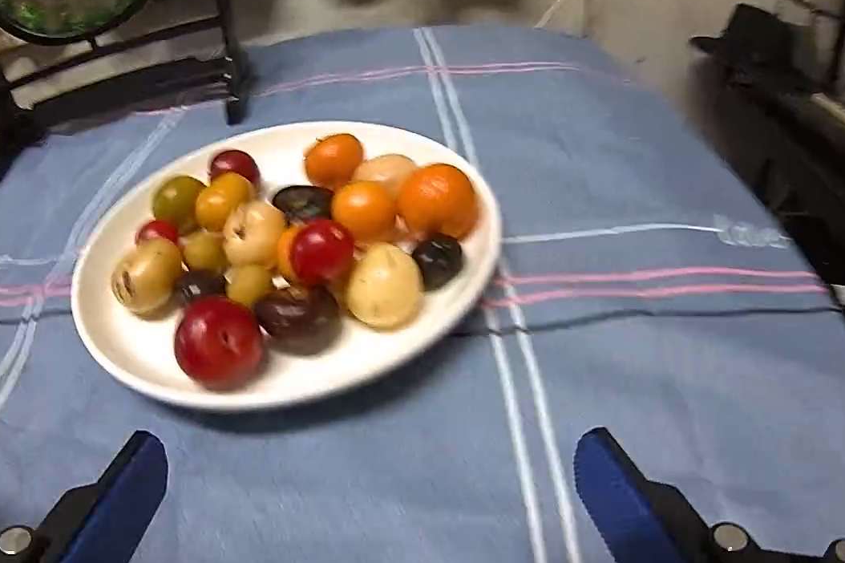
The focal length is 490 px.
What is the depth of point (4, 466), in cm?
20.2
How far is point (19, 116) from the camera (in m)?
0.505
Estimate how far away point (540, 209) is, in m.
0.303
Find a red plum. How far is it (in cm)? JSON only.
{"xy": [216, 341], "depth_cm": 20.6}
